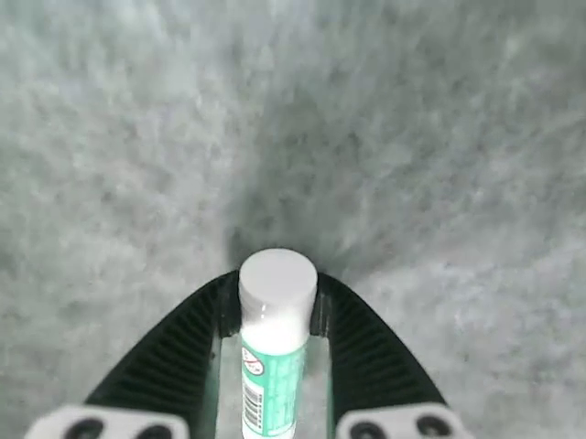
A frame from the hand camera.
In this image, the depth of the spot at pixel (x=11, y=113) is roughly 89 millimetres.
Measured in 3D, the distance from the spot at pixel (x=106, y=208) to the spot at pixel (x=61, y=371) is 90 millimetres.
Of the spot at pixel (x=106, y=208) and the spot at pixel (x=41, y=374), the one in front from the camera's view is the spot at pixel (x=106, y=208).
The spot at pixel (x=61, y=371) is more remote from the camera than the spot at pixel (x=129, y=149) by 62 millimetres.
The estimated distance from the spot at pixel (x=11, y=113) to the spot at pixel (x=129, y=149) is 25 millimetres.
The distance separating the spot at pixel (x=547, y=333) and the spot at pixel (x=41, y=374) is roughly 187 millimetres.
